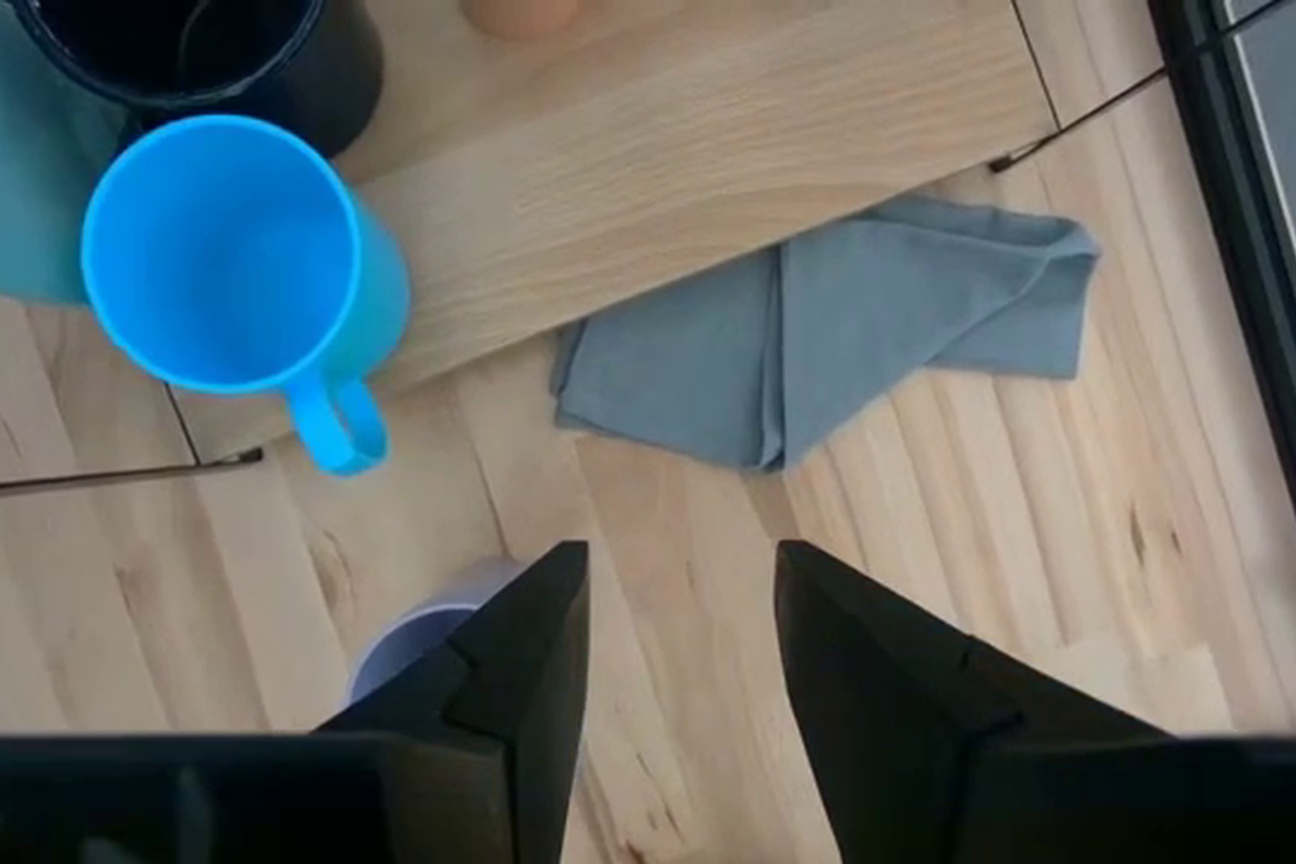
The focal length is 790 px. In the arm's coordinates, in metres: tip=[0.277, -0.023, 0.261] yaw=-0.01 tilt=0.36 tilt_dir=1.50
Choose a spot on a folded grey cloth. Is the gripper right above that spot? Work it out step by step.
Folded grey cloth: pixel (834, 325)
Spot straight below the gripper: (630, 477)
Offset right in the image ~ 0.095 m
Offset up in the image ~ 0.072 m
Image right, in the arm's axes = (cos(yaw), sin(yaw)) = (cos(-0.01), sin(-0.01)) = (1.000, -0.010)
Image up, in the arm's axes = (-sin(yaw), cos(yaw)) = (0.010, 1.000)
Move = offset right * image right + offset up * image up = 0.095 * (1.000, -0.010) + 0.072 * (0.010, 1.000) = (0.096, 0.071) m
Goal = tip + move = (0.277, -0.023) + (0.096, 0.071) = (0.373, 0.048) m
Distance to move = sqrt(0.096**2 + 0.071**2) = 0.119 m
Lined up (within 0.02 m)? 0.119 >= 0.02, so no
